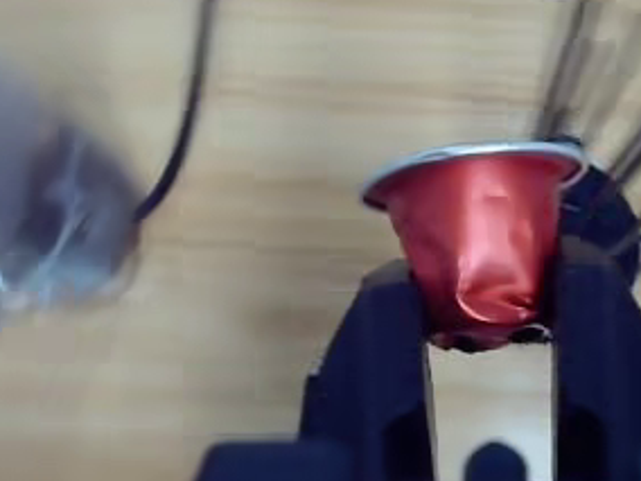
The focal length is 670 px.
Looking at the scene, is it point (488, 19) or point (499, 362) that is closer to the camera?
point (499, 362)

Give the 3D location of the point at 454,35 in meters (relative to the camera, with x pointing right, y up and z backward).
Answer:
(0.079, 0.123, -0.402)

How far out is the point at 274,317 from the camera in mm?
376

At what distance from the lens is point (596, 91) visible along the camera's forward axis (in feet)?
1.252

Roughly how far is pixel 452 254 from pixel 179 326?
300 millimetres

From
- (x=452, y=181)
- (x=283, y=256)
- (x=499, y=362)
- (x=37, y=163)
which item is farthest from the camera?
(x=283, y=256)

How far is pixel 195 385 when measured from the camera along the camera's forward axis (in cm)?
37.3

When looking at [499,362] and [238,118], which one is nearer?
[499,362]

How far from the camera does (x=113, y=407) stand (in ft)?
1.234

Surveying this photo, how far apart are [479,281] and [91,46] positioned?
0.380 meters

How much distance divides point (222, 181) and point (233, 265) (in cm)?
4.8

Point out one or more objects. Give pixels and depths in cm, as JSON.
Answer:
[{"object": "red capsule", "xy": [477, 240], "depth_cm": 9.9}]

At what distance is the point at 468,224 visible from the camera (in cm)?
10.0

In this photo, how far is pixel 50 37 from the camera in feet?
1.423

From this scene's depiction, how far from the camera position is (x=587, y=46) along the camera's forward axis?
0.389 meters

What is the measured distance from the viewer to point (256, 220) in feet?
1.282

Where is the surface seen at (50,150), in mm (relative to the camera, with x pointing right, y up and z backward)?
(-105, 35, -308)

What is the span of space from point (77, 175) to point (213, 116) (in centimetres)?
9.9
